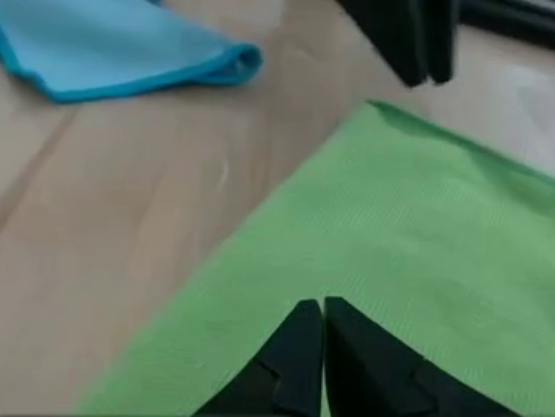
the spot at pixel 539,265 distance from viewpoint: 0.232 m
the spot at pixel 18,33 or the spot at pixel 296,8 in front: The spot at pixel 18,33
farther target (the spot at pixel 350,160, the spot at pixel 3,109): The spot at pixel 350,160
